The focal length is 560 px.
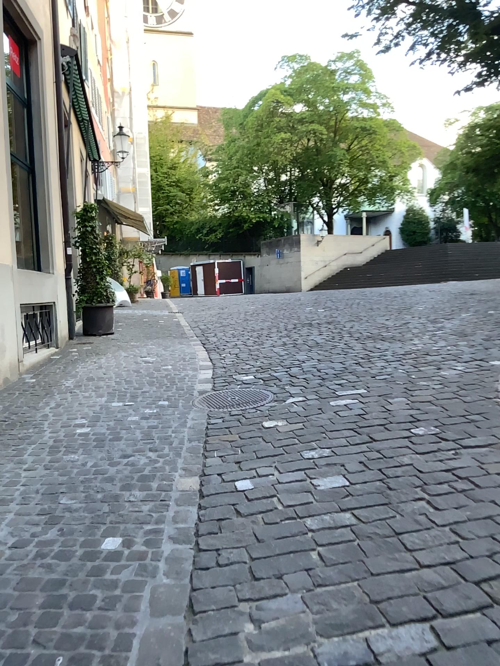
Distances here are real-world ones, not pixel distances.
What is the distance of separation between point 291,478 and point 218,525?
24.7 inches

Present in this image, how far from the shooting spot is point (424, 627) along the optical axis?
1831 mm

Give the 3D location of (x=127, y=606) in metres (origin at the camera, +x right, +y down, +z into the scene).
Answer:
(-0.44, 1.01, 2.00)

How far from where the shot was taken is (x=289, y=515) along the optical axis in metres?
2.65

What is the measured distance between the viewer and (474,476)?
9.79 feet

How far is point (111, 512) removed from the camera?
2725 millimetres

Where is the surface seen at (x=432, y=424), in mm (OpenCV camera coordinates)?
(1272, 683, 3848)

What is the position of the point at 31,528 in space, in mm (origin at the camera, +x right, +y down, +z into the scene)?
(-1017, 947, 2592)

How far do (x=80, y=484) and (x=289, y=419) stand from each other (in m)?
1.66

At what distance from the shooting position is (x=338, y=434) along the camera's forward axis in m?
3.76

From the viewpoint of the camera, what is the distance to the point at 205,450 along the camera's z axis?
3.60m

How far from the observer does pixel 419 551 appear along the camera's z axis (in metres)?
2.28

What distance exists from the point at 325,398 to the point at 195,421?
1163mm

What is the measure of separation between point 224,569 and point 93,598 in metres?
0.50

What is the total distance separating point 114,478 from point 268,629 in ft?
5.03

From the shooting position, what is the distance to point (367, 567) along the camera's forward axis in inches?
86.1

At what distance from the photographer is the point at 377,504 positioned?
2699mm
